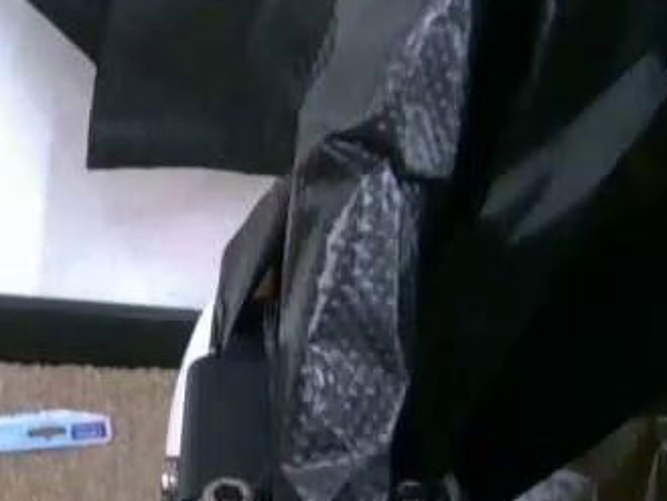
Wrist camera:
point <226, 67> z distance from camera	37.3 centimeters
nearer item, point <402, 149> vs point <161, 382>	point <402, 149>
farther from lens, point <355, 185> or point <236, 187>	point <236, 187>
further back: point <333, 384> or point <92, 287>	point <92, 287>
